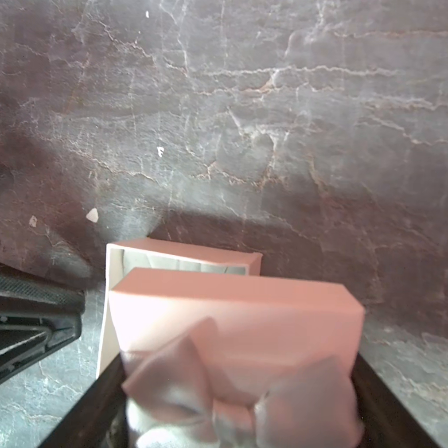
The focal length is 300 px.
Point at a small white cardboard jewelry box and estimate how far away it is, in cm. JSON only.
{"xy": [142, 252], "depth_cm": 15.4}
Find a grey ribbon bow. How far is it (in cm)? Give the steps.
Location: (299, 429)
Endpoints: (123, 389), (363, 427)
Size in pixels = sqrt((363 - 123)^2 + (427 - 389)^2) = 243 px
Physical size ≈ 6.3 cm
Depth = focal length * physical size / size in pixels = 300 * 6.3 / 243 = 7.8 cm
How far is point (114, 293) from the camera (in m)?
0.089
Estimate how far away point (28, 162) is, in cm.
20.5
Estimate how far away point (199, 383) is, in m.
0.080
